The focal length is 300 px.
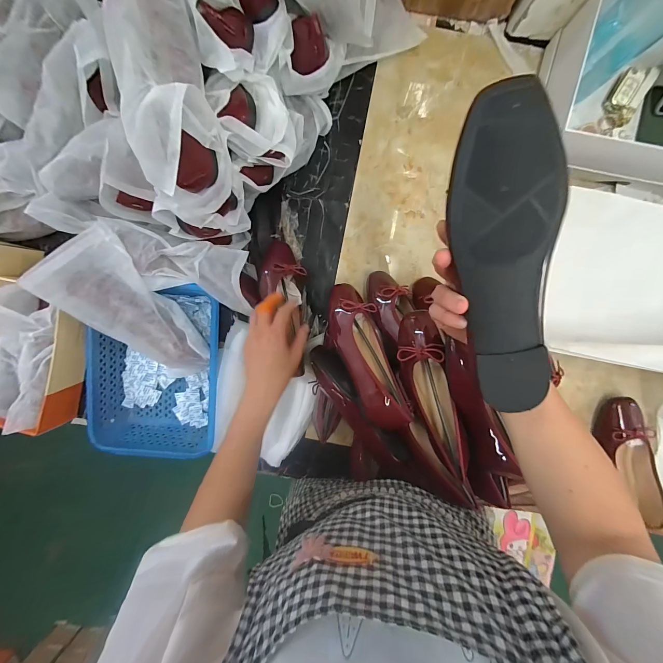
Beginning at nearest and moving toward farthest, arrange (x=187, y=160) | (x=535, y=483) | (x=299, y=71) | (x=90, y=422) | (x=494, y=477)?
(x=535, y=483), (x=187, y=160), (x=299, y=71), (x=494, y=477), (x=90, y=422)

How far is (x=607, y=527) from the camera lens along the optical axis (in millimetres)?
278

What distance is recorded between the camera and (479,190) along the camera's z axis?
21.1 centimetres

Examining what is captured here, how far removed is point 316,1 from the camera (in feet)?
1.271

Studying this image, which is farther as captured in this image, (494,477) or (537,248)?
(494,477)

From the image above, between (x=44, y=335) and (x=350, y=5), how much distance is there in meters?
0.696

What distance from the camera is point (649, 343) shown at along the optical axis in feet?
1.713

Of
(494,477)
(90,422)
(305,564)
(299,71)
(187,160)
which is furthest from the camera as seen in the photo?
(90,422)

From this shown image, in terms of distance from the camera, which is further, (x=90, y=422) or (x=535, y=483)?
(x=90, y=422)

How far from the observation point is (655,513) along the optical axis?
0.578 m

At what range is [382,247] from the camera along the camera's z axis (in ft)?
1.883

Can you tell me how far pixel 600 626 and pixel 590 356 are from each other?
0.443 metres

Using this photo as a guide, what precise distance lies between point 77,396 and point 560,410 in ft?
2.580

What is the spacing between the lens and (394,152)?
552 millimetres

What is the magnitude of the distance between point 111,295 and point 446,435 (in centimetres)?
56.2

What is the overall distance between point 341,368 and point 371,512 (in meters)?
0.229

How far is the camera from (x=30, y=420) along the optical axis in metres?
0.571

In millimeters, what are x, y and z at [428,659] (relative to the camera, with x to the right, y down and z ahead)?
(63, 212, 194)

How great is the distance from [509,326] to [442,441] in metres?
0.272

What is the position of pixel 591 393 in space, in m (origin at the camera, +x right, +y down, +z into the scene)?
(0.518, 0.124, 0.599)

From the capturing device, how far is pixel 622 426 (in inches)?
22.98

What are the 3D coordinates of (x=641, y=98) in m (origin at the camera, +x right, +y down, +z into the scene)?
(0.531, -0.400, 0.515)

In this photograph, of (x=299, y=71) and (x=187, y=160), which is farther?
(x=299, y=71)
